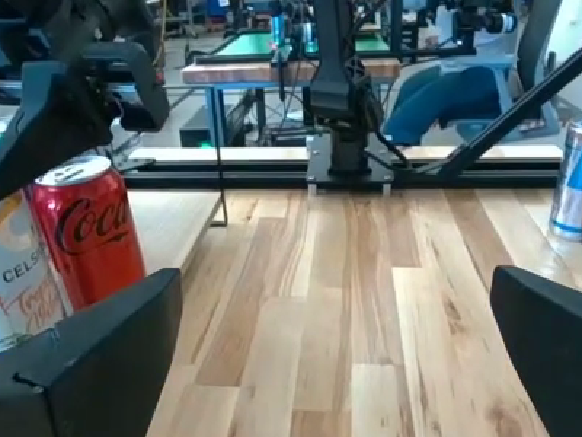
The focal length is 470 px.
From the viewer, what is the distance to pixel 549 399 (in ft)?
0.285

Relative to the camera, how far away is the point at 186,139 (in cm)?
221.1

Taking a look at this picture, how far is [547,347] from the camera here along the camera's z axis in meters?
0.086

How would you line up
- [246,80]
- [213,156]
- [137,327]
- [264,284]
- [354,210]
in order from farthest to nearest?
[246,80], [213,156], [354,210], [264,284], [137,327]

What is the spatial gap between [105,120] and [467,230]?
17.49 inches

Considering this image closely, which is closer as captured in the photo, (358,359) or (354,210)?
(358,359)

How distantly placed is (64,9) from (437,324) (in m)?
0.379

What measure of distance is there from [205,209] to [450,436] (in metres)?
0.358

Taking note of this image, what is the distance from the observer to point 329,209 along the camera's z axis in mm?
646

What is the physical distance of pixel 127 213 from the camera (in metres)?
0.368

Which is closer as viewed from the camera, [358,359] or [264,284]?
[358,359]

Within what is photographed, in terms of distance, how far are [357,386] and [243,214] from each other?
0.329 m

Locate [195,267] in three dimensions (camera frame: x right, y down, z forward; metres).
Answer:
(-0.107, 0.055, 0.536)

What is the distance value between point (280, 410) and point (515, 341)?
0.949 feet

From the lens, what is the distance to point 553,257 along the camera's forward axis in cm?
51.2

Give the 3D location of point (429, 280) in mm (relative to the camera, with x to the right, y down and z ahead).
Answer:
(144, 64, 489)

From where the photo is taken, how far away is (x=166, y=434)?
0.341m

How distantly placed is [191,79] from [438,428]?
155.7 cm

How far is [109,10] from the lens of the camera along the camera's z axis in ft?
1.055

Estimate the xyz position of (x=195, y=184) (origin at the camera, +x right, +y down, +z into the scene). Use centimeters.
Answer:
(-14.5, -5.3, 72.3)

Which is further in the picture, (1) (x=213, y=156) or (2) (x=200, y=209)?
(1) (x=213, y=156)

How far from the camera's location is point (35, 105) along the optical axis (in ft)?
0.814

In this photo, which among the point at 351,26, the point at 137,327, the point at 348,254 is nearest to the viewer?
the point at 137,327
